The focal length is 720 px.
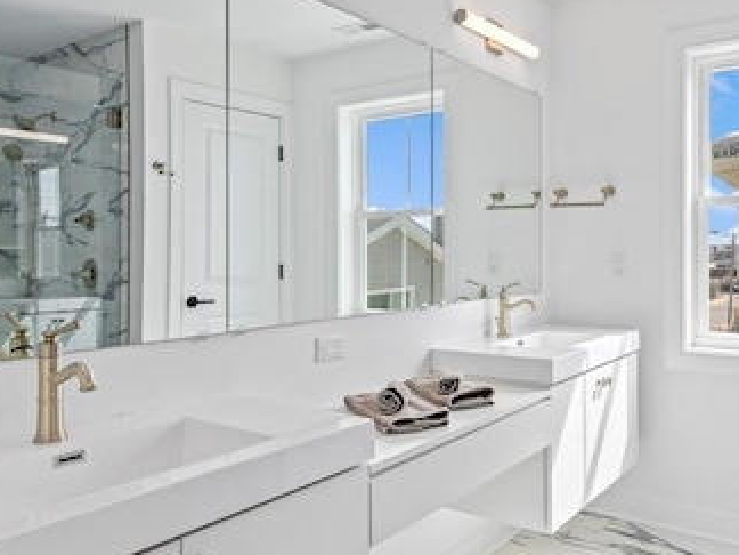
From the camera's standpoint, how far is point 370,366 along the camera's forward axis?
8.01ft

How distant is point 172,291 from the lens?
1.83 metres

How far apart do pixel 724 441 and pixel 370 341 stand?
1.77 metres

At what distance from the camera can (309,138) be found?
7.30 ft

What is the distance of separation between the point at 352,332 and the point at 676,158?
5.88 ft

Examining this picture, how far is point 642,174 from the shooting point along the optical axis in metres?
3.25

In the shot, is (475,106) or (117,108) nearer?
(117,108)

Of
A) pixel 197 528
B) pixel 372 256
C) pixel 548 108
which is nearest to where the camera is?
pixel 197 528

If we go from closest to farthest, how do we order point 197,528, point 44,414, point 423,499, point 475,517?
point 197,528, point 44,414, point 423,499, point 475,517

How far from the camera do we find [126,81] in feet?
5.68

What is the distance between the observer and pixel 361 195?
243 centimetres

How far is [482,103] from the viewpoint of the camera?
2988mm

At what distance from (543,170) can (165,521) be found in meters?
2.72

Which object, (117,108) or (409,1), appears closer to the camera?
(117,108)

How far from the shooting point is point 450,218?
2882 mm

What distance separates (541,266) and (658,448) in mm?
1011

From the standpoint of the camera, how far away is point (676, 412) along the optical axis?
10.5 ft

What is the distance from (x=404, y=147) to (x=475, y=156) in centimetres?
46

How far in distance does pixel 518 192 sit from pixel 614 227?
19.9 inches

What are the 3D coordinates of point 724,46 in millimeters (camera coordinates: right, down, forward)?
(1571, -1019, 3072)

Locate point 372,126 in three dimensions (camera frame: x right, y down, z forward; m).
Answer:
(0.02, -0.52, 2.48)

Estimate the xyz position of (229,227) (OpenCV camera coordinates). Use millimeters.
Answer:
(-377, -137, 2001)

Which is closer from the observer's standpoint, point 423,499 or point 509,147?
point 423,499
